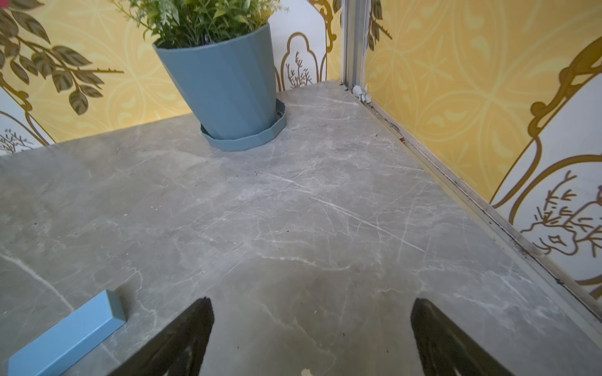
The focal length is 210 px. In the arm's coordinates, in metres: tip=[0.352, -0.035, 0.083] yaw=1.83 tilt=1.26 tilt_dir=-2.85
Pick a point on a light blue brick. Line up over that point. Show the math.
Light blue brick: pixel (68, 338)
Spot straight below the gripper: (318, 350)
Error right in the image ~ -0.183 m
Error up in the image ~ 0.005 m
Image right, in the arm's axes = (cos(yaw), sin(yaw)) = (cos(1.83), sin(1.83)) = (-0.256, 0.967)
Image up, in the arm's axes = (-sin(yaw), cos(yaw)) = (-0.967, -0.256)
Move = error right * image right + error up * image up = -0.183 * (-0.256, 0.967) + 0.005 * (-0.967, -0.256) = (0.042, -0.178) m
Goal = tip + move = (0.352, -0.035) + (0.042, -0.178) = (0.394, -0.213) m
Length of the move = sqrt(0.042**2 + (-0.178)**2) = 0.183 m
Lined up before the move (within 0.02 m)? 0.183 >= 0.02, so no
